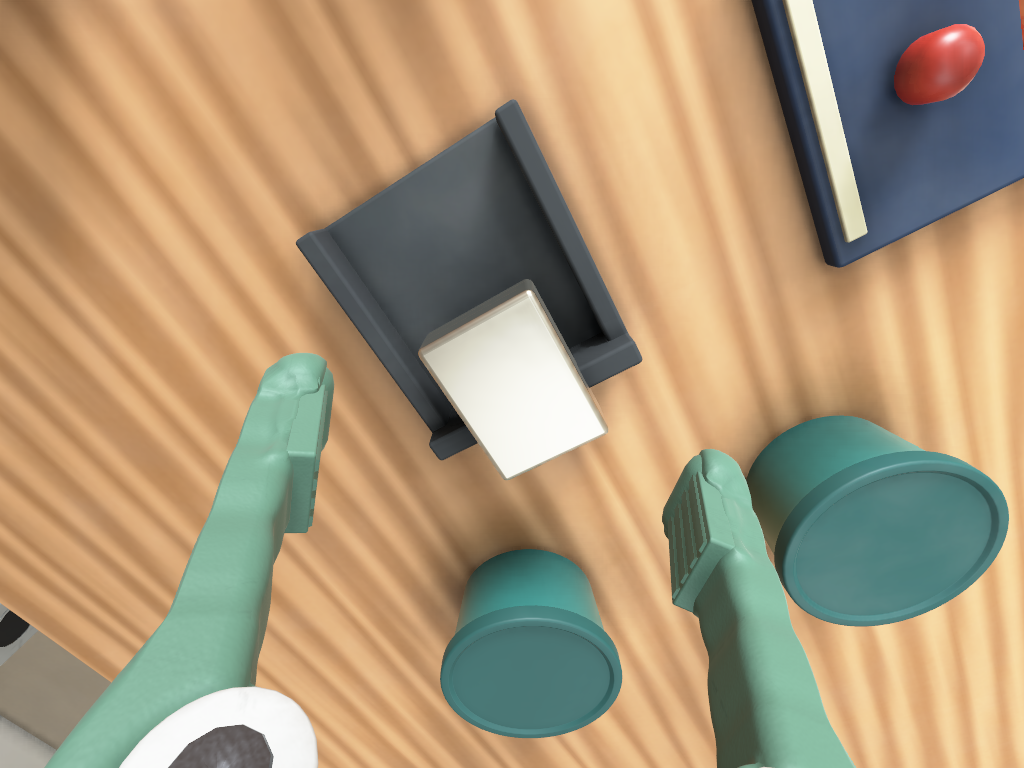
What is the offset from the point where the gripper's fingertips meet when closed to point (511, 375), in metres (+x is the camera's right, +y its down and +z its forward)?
(0.000, -0.021, 0.058)

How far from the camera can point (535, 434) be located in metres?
0.204

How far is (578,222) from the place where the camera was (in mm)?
219

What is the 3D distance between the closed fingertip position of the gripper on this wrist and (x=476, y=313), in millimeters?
74

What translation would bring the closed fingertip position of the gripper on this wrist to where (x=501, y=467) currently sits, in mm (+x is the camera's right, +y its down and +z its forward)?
(-4, 21, 76)

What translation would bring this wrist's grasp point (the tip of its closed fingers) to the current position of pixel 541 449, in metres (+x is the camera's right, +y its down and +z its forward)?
(0.014, 0.012, 0.072)

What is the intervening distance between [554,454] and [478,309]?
2.88 inches

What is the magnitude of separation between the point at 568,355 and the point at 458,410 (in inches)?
2.08

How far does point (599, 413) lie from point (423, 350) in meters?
0.080

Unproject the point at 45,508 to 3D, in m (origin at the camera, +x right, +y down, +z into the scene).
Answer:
(-0.292, 0.078, 0.287)

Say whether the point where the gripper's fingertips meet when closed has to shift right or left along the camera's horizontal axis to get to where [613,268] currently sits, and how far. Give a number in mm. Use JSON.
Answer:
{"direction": "right", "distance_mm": 51}

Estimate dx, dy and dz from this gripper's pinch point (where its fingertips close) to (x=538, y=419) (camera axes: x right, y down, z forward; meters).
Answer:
(0.012, -0.002, 0.066)

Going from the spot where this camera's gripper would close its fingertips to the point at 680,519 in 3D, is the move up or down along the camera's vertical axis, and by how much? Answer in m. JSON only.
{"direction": "down", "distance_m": 0.019}

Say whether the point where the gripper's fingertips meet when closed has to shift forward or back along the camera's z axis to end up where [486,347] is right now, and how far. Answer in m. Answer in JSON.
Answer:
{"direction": "forward", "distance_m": 0.053}

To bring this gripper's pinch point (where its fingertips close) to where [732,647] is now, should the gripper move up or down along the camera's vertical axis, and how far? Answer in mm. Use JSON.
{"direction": "down", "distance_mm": 31}

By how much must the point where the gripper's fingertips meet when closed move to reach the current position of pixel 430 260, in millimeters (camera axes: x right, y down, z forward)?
(-38, -76, 84)

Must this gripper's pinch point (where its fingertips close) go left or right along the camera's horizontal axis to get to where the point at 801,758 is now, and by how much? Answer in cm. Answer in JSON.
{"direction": "right", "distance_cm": 4.0}

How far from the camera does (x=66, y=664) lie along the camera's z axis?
145.0 centimetres

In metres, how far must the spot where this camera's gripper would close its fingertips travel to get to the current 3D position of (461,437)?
0.092

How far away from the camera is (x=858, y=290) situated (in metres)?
0.232
